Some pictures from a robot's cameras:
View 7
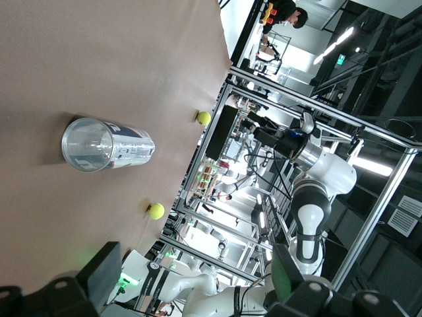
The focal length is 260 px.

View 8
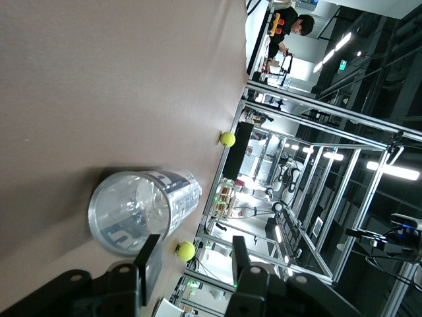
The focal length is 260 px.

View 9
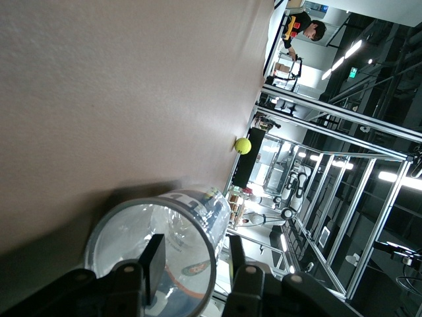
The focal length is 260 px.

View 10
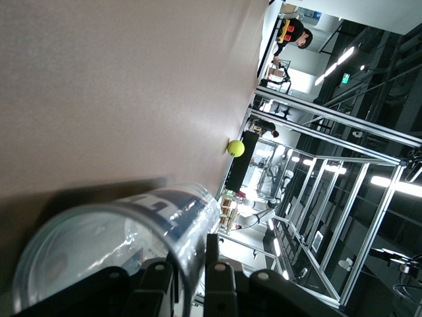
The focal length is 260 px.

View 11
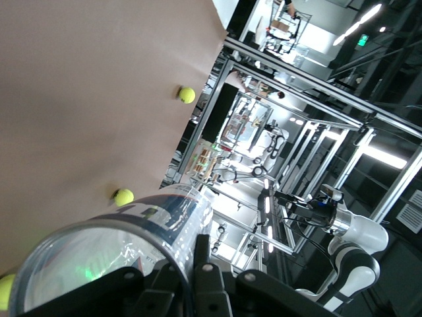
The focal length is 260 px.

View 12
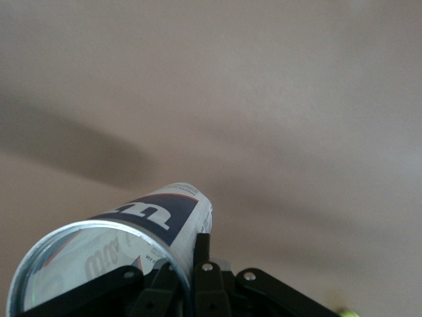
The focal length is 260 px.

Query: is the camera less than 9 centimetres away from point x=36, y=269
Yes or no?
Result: No.
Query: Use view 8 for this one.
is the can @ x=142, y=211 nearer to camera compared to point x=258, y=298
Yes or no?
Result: No.
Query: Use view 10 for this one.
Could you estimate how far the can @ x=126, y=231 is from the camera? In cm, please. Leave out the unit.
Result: 19.8
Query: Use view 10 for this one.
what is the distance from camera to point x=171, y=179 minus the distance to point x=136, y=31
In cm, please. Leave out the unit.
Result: 18.6
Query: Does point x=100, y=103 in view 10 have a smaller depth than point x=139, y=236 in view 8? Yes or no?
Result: Yes.
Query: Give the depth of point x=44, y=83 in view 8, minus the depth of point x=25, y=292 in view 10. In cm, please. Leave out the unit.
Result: 2.6
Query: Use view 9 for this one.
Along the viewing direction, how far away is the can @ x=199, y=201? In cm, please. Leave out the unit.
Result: 18.6
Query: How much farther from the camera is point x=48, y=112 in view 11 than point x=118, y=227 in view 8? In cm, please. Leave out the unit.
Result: 18.0
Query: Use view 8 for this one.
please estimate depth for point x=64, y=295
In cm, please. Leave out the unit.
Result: 9.9
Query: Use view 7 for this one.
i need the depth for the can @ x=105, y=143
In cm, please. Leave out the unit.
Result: 35.9
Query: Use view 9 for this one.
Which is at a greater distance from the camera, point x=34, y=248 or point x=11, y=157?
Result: point x=34, y=248
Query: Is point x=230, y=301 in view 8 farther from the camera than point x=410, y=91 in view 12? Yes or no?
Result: No.
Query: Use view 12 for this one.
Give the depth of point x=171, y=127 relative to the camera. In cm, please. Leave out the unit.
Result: 41.0
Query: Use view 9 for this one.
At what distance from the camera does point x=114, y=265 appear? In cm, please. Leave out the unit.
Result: 14.8
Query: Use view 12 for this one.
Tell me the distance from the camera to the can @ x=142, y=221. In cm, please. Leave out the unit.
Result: 12.1
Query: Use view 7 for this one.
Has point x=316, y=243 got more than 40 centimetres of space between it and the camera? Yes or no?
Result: Yes.
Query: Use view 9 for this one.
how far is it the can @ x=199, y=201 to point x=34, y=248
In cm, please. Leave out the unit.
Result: 10.4
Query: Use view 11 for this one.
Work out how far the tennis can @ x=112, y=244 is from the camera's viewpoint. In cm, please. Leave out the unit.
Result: 17.8
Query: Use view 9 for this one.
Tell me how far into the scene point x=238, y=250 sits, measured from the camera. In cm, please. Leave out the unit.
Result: 13.8
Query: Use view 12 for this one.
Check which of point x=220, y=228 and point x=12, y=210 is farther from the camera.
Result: point x=220, y=228
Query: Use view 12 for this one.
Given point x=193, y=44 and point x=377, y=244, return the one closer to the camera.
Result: point x=193, y=44
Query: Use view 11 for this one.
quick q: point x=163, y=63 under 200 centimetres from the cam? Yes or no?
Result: Yes.
